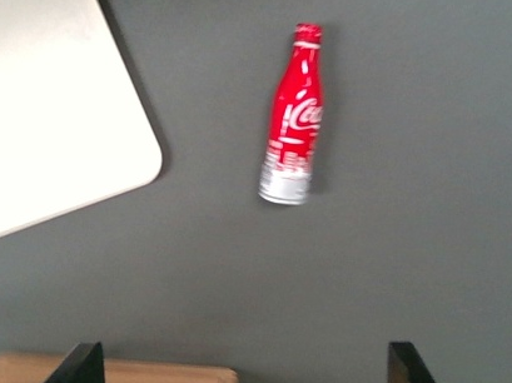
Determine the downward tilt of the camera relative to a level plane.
73 deg

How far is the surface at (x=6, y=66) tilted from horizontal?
1 deg

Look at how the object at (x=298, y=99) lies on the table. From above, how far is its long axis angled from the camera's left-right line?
81 deg

